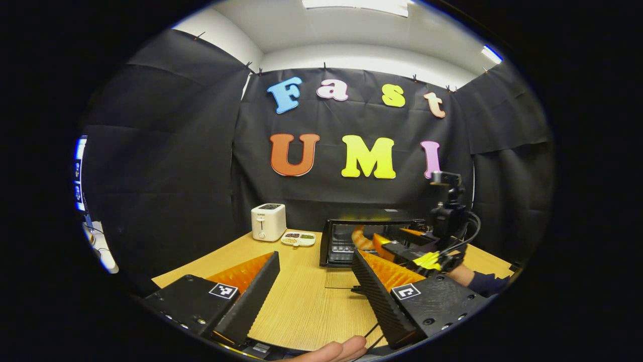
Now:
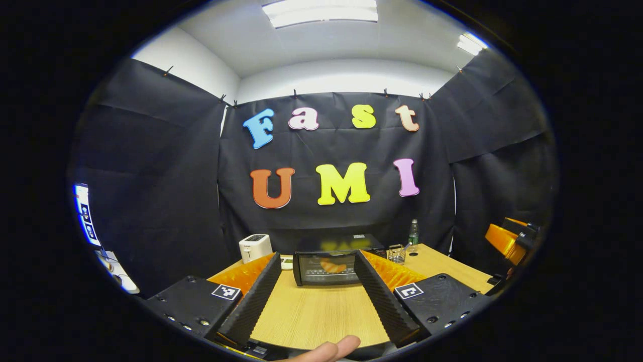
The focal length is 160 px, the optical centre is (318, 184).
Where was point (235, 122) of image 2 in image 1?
[259, 88]
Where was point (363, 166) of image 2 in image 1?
[391, 142]
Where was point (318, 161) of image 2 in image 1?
[346, 131]
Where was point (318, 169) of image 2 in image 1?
[345, 138]
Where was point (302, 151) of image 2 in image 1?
[329, 119]
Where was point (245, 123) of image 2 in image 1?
[269, 89]
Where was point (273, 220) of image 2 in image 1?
[290, 190]
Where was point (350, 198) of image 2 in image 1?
[376, 173]
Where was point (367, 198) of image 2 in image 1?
[393, 175]
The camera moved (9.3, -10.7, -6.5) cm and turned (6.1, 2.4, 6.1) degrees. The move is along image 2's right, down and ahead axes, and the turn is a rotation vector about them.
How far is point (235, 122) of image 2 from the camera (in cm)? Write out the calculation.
In image 1: (259, 88)
Lens distortion: too large to triangulate
Depth ≈ 106.3 cm
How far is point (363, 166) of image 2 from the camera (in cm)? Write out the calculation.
In image 1: (391, 142)
Lens distortion: too large to triangulate
Depth ≈ 98.2 cm
